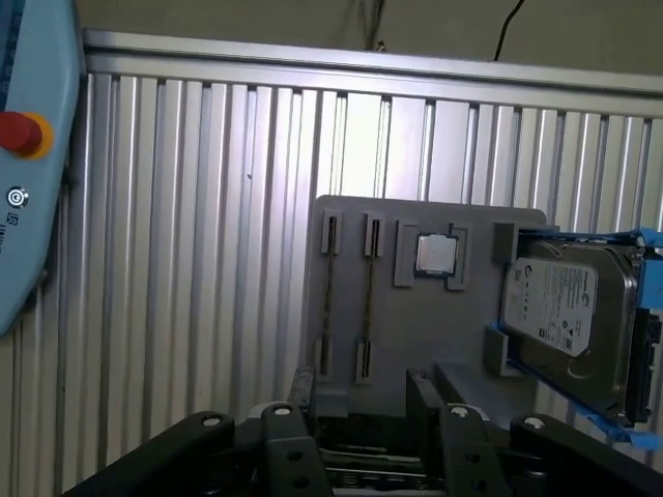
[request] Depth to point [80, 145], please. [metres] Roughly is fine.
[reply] 0.36
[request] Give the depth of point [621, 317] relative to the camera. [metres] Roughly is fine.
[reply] 0.22
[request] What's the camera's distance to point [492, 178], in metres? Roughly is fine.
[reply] 0.37
